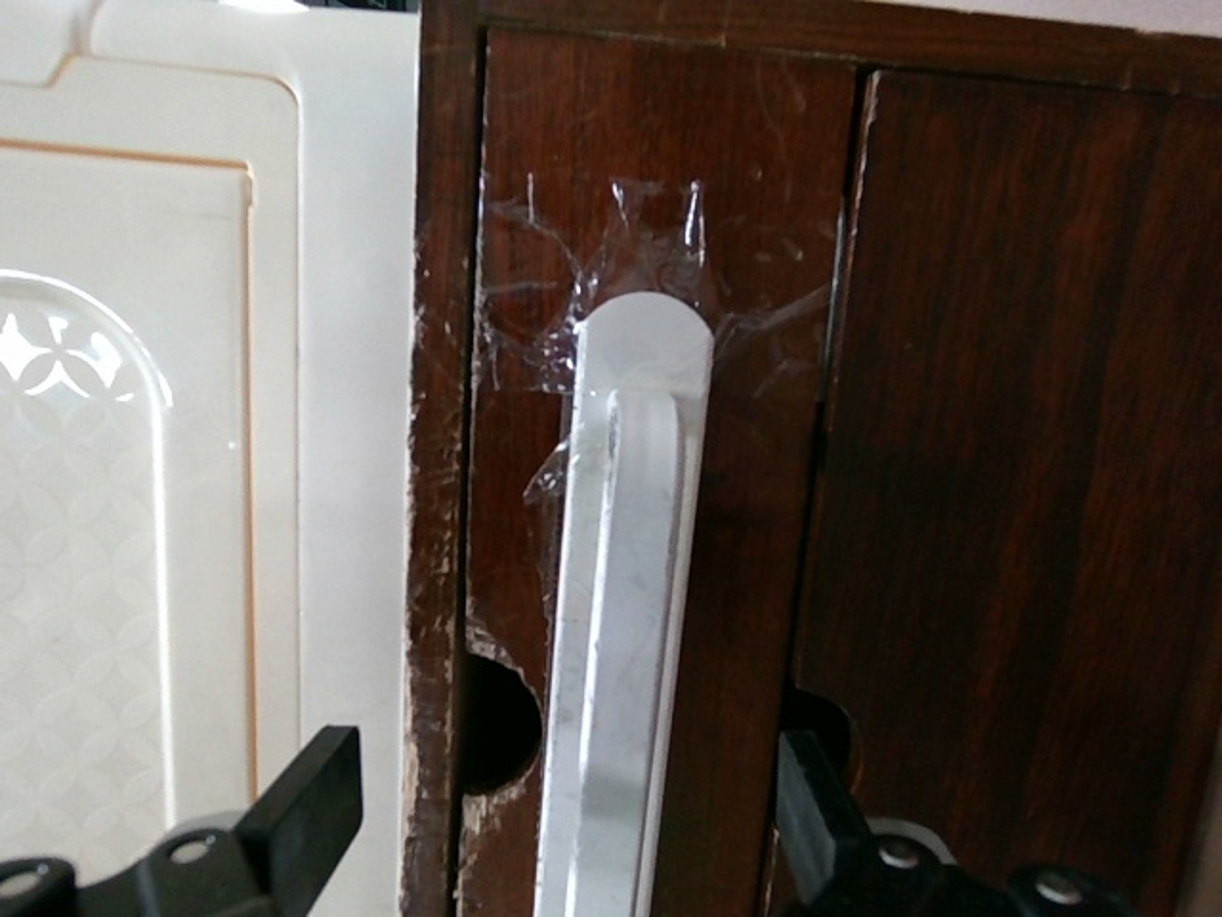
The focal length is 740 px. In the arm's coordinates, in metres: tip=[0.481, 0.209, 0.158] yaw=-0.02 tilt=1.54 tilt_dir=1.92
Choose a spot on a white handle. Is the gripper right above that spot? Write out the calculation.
White handle: pixel (642, 348)
Where the gripper would land: (666, 712)
Offset right in the picture ≈ 0.069 m (as if seen from straight overhead; perspective puts the point's pixel left of the landing spot)
Offset up in the picture ≈ 0.040 m
Picture right, in the arm's axes = (cos(yaw), sin(yaw)) = (cos(-0.02), sin(-0.02)) = (1.000, -0.020)
Picture up, in the arm's axes = (-sin(yaw), cos(yaw)) = (0.020, 1.000)
Move = offset right · picture right + offset up · picture up = 0.069 · (1.000, -0.020) + 0.040 · (0.020, 1.000) = (0.070, 0.039) m
New position = tip + move = (0.481, 0.209) + (0.070, 0.039) = (0.551, 0.248) m
Length of the move = √(0.070² + 0.039²) = 0.080 m
Lined up (within 0.02 m)? 0.080 ≥ 0.02, so no
